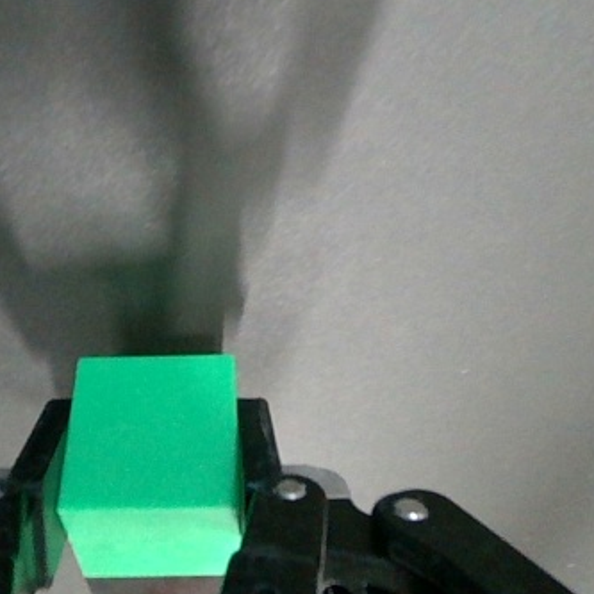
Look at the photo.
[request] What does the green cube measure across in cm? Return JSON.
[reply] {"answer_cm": 3.3}
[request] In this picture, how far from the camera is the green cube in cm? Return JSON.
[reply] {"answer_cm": 12.9}
